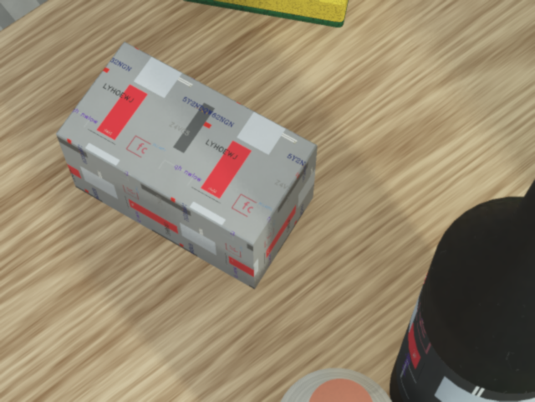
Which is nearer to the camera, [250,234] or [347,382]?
[347,382]

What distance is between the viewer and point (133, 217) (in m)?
0.696

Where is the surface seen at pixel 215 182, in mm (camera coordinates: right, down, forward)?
(-28, -10, 631)

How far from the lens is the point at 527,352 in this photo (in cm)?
46.7

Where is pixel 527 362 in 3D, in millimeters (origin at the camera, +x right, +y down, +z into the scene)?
(103, 63, 471)

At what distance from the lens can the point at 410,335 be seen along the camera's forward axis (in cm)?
56.0

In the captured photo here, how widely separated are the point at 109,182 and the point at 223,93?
10.8cm

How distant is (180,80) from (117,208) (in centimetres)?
9.3

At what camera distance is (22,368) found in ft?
2.188

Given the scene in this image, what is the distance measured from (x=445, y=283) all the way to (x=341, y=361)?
0.652 feet

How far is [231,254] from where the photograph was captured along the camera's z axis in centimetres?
65.1

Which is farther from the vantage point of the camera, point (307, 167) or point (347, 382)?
point (307, 167)

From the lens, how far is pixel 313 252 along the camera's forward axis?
69.3 cm

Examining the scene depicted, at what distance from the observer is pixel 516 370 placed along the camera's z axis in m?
0.475

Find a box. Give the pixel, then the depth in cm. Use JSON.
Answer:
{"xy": [189, 163], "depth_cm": 63.5}

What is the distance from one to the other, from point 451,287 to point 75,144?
0.250 meters

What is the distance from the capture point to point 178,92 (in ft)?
2.138

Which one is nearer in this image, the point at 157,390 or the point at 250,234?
the point at 250,234
